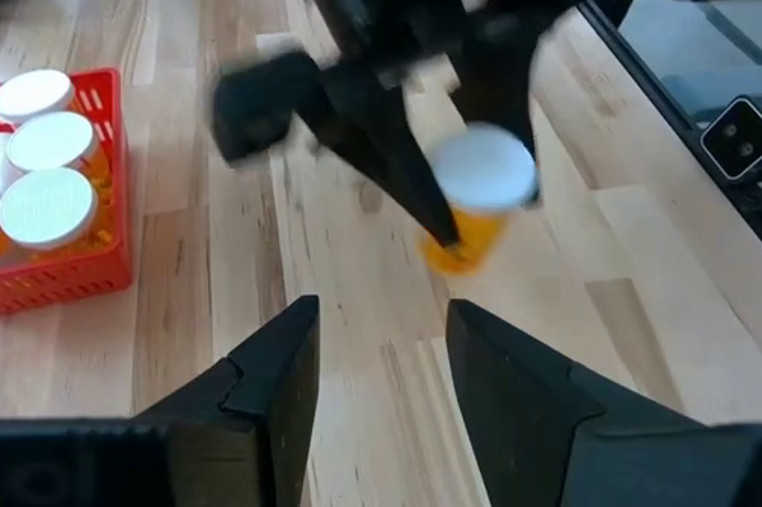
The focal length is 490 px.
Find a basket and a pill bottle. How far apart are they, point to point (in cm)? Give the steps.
Basket: pixel (5, 290), depth ≈ 25.1 cm
Pill bottle: pixel (482, 162), depth ≈ 21.2 cm
Gap across the image ≈ 24.3 cm
Depth gap = 25.1 - 21.2 = 3.9 cm
Distance = sqrt(gap across the image^2 + depth gap^2) = sqrt(24.3^2 + 3.9^2) = 24.6 cm
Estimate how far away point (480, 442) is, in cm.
8.7
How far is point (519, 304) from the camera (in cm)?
29.2
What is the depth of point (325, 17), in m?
0.209
